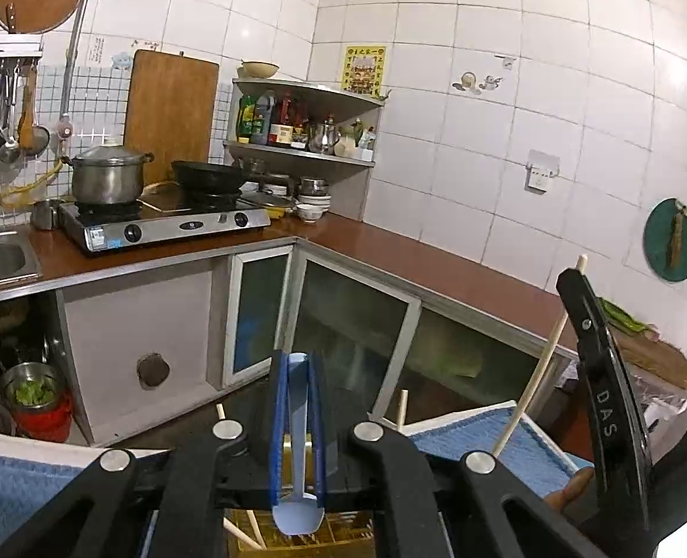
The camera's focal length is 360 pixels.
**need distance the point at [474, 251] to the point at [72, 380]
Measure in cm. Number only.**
163.6

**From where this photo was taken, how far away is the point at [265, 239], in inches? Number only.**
49.8

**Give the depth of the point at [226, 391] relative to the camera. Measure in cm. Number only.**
137.8

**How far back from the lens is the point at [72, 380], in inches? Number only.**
31.2

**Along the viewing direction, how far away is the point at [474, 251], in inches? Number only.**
62.4

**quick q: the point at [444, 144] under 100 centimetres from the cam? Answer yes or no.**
No.

